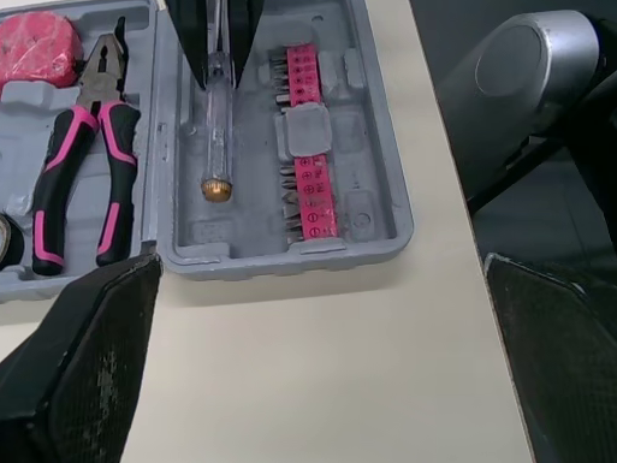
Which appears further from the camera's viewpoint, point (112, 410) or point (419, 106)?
point (419, 106)

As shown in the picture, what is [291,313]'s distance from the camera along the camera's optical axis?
22.1 cm

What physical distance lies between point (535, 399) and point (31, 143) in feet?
0.87

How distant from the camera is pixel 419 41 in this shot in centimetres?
28.8

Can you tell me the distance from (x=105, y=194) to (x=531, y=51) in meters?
0.30

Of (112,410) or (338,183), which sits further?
(338,183)

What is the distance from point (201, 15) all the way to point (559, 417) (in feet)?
0.62

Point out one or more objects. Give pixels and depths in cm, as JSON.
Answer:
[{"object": "tape roll", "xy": [12, 256], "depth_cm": 22.6}, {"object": "pink tape measure", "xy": [27, 51], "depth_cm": 27.2}]

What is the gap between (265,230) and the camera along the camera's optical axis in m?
0.23

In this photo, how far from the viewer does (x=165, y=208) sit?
0.731 ft

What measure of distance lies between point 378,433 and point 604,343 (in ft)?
0.49

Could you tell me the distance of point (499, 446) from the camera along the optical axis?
195 mm

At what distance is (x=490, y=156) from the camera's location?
0.40 metres

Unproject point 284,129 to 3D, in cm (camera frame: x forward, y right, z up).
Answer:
(24.4, -1.2, 5.3)

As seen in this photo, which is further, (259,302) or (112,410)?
(259,302)

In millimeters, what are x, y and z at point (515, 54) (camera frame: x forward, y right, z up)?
(346, 151, 129)

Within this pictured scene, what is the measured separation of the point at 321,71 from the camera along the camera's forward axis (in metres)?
0.26

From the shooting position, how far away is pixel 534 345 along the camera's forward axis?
86 millimetres
